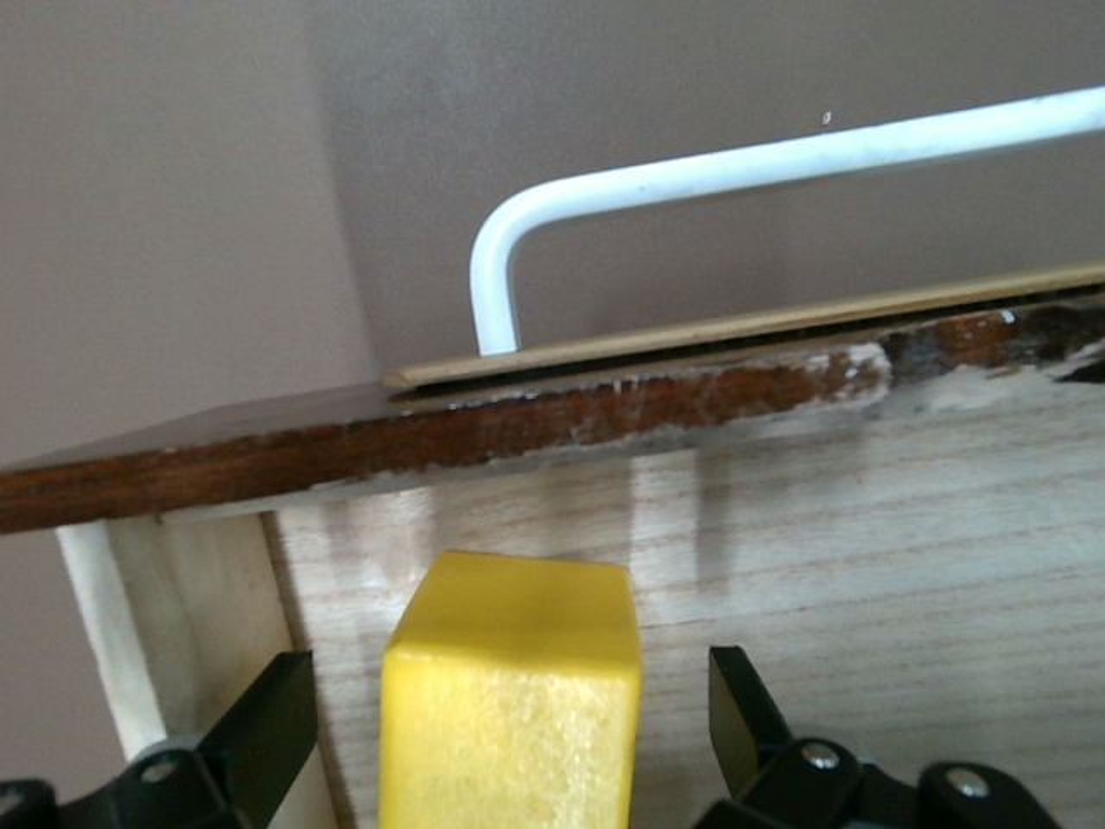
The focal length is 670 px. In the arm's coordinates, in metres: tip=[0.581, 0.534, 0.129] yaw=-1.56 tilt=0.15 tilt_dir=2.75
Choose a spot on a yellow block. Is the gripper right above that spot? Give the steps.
Yellow block: at (510, 698)
Where the gripper would land: (512, 660)
Gap right in the image ≈ 0.004 m
Gap up in the image ≈ 0.022 m, after correcting for the viewing angle (in raw pixels, the point is below the landing spot)
Image right, in the arm's axes = (cos(yaw), sin(yaw)) = (cos(-1.56), sin(-1.56)) = (0.011, -1.000)
Image up, in the arm's axes = (-sin(yaw), cos(yaw)) = (1.000, 0.011)
Move = gap right × image right + gap up × image up = 0.004 × (0.011, -1.000) + 0.022 × (1.000, 0.011) = (0.022, -0.004) m
Target = tip + move = (0.581, 0.534) + (0.022, -0.004) = (0.603, 0.530) m
Length of the move = √(0.022² + (-0.004)²) = 0.022 m
Lined up (within 0.02 m)? 0.022 ≥ 0.02, so no
